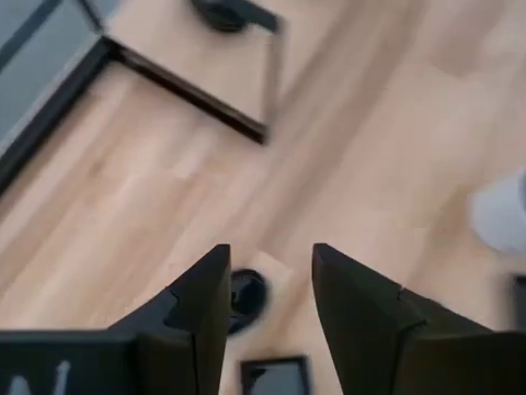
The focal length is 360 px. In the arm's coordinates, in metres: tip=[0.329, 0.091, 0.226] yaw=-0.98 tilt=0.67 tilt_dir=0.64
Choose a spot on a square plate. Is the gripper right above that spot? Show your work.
Square plate: pixel (271, 376)
Spot straight below the gripper: (264, 299)
Error right in the image ≈ 0.004 m
Error up in the image ≈ -0.065 m
Image right, in the arm's axes = (cos(yaw), sin(yaw)) = (cos(-0.98), sin(-0.98)) = (0.557, -0.830)
Image up, in the arm's axes = (-sin(yaw), cos(yaw)) = (0.830, 0.557)
Move = error right · image right + error up · image up = 0.004 · (0.557, -0.830) + (-0.065) · (0.830, 0.557) = (-0.052, -0.040) m
New position = tip + move = (0.329, 0.091) + (-0.052, -0.040) = (0.277, 0.051) m
Distance to move = √((-0.052)² + (-0.040)²) = 0.066 m
Lined up (within 0.02 m)? 0.066 ≥ 0.02, so no
